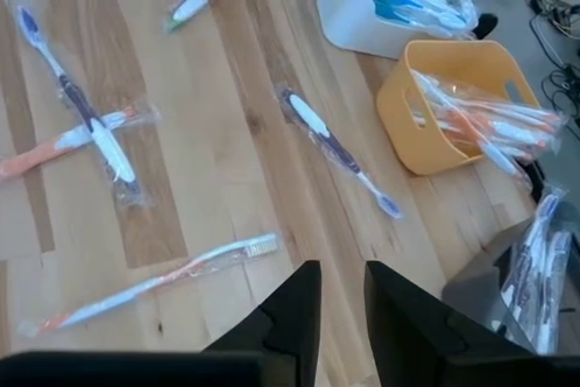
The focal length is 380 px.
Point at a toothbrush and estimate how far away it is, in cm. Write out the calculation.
Position in the image: (326, 140)
Opposite edges: (283, 90), (396, 219)
Apparent span = sqrt((396 - 283)^2 + (219 - 90)^2) = 171 px
Actual span: about 18.9 cm
Depth = focal length * actual span / apparent span = 380 * 18.9 / 171 = 42.0 cm
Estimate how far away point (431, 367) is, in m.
0.062
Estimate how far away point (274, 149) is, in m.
0.383
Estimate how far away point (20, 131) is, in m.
0.288
